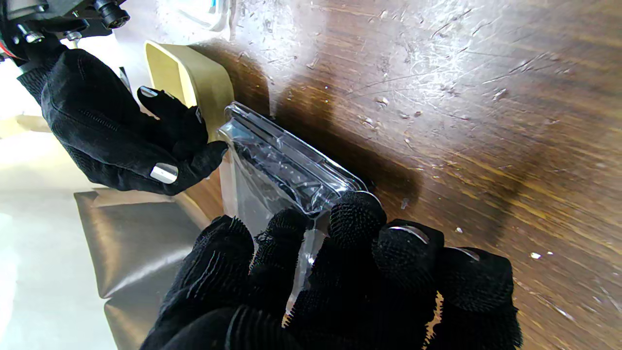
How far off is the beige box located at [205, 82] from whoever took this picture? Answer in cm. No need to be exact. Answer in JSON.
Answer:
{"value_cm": 26}
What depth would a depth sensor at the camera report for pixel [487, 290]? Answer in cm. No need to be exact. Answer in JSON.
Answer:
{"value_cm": 8}
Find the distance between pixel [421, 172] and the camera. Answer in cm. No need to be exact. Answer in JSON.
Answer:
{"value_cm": 14}
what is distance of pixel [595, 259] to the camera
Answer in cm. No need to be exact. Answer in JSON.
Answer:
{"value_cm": 10}
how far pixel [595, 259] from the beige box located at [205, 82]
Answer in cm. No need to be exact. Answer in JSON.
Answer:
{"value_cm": 30}
